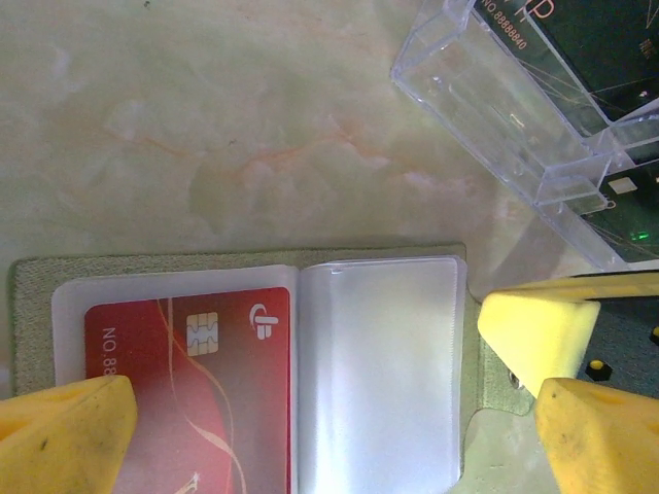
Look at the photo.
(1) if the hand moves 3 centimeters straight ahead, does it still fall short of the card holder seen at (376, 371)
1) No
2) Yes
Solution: 2)
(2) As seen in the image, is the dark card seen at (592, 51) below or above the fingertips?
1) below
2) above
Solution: 2)
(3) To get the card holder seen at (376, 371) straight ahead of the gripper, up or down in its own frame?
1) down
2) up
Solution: 1)
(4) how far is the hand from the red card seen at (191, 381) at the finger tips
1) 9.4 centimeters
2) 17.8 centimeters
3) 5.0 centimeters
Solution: 3)
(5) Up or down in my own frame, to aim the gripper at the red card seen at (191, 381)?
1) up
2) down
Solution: 2)
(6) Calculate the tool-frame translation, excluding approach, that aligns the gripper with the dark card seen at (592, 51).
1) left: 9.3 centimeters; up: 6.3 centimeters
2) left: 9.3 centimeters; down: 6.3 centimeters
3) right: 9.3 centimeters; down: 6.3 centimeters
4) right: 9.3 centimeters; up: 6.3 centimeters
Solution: 4)
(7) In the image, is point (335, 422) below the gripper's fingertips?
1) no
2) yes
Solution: 2)
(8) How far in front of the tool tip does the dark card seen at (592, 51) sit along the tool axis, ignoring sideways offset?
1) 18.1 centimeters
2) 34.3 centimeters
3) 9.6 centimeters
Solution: 3)
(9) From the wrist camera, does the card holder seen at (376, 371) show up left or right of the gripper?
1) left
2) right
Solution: 2)
